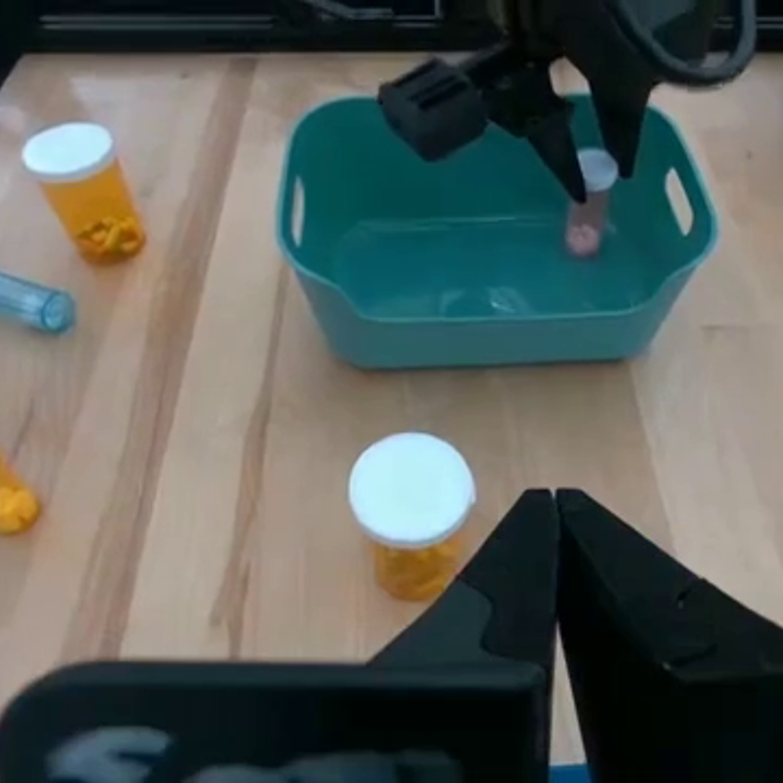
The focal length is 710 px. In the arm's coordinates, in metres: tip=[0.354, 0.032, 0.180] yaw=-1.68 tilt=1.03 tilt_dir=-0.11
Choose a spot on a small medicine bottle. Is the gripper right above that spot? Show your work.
Small medicine bottle: at (414, 479)
Where the gripper would land: (506, 768)
Gap right in the image: about -0.035 m
Gap up in the image: about 0.083 m
Image right, in the arm's axes = (cos(yaw), sin(yaw)) = (cos(-1.68), sin(-1.68)) = (-0.109, -0.994)
Image up, in the arm's axes = (-sin(yaw), cos(yaw)) = (0.994, -0.109)
Move = gap right * image right + gap up * image up = -0.035 * (-0.109, -0.994) + 0.083 * (0.994, -0.109) = (0.086, 0.026) m
Target = tip + move = (0.354, 0.032) + (0.086, 0.026) = (0.440, 0.058) m
Length of the move = sqrt(0.086^2 + 0.026^2) = 0.090 m
Lined up (within 0.02 m)? 0.090 >= 0.02, so no
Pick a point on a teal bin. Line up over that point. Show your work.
Teal bin: at (446, 283)
Where the gripper would land: (506, 768)
Gap right in the image: about -0.032 m
Gap up in the image: about 0.252 m
Image right, in the arm's axes = (cos(yaw), sin(yaw)) = (cos(-1.68), sin(-1.68)) = (-0.109, -0.994)
Image up, in the arm's axes = (-sin(yaw), cos(yaw)) = (0.994, -0.109)
Move = gap right * image right + gap up * image up = -0.032 * (-0.109, -0.994) + 0.252 * (0.994, -0.109) = (0.254, 0.004) m
Target = tip + move = (0.354, 0.032) + (0.254, 0.004) = (0.608, 0.036) m
Length of the move = sqrt(0.254^2 + 0.004^2) = 0.254 m
Lined up before moving (within 0.02 m)? 0.254 >= 0.02, so no
